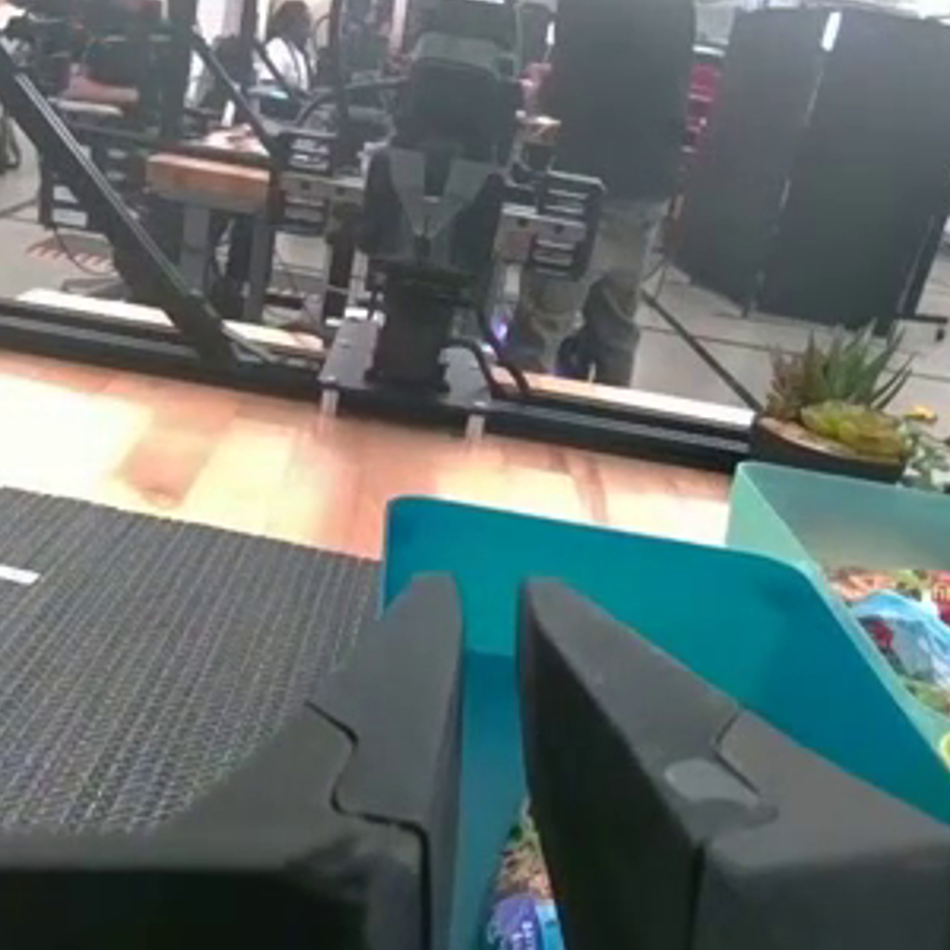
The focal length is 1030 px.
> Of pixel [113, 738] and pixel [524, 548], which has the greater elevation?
pixel [524, 548]
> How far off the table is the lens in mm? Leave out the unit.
241
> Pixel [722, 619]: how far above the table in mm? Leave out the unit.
39
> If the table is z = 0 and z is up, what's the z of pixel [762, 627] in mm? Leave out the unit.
41
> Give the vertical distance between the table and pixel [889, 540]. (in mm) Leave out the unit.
41
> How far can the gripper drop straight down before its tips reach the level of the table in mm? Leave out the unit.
185
